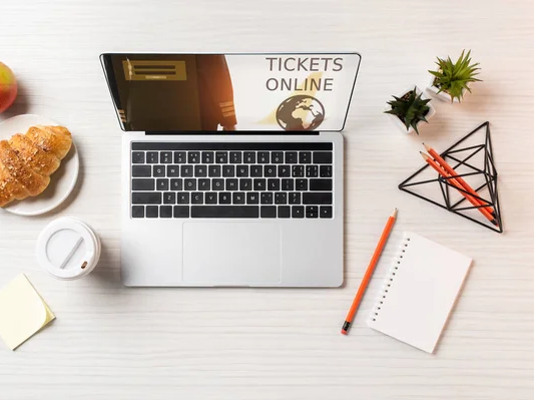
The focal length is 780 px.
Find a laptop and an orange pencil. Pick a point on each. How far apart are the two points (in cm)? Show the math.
Laptop: at (232, 167), depth ≈ 105.8 cm
Orange pencil: at (369, 273), depth ≈ 105.8 cm
Gap in the image plane ≈ 23.4 cm
Depth gap = 105.8 - 105.8 = 0.0 cm
Distance = √(gap in the image plane² + depth gap²) = √(23.4² + 0.0²) = 23.4 cm
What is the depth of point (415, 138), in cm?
107.2
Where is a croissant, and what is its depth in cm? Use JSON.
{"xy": [25, 164], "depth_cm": 102.9}
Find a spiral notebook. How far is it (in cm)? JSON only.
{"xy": [419, 292], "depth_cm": 105.3}
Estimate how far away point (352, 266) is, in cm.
106.5
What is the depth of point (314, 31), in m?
1.078
